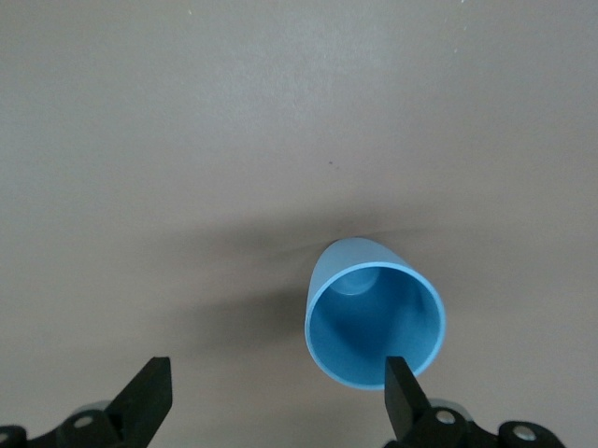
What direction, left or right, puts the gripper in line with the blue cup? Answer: right
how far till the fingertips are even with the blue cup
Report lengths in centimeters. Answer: 11.5
